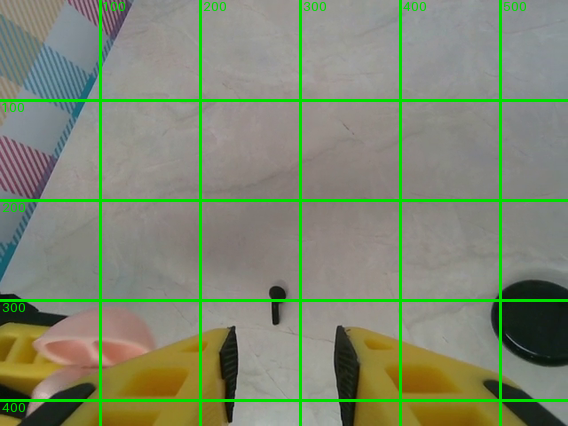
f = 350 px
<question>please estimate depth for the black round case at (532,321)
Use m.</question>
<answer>0.203 meters</answer>
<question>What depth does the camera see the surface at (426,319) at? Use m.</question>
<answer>0.247 meters</answer>
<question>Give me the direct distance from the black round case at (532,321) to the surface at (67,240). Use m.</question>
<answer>0.552 meters</answer>
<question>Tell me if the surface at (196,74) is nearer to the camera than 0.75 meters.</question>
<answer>yes</answer>
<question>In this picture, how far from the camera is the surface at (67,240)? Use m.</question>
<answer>0.508 meters</answer>
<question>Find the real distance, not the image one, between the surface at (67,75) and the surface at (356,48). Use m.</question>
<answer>0.561 meters</answer>
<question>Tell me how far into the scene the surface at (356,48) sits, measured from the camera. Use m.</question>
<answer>0.354 meters</answer>
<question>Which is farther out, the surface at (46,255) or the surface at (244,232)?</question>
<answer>the surface at (46,255)</answer>
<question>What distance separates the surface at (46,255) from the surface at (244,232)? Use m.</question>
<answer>0.366 meters</answer>
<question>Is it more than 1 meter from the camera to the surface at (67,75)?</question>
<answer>no</answer>
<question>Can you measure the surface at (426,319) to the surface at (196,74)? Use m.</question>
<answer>0.415 meters</answer>
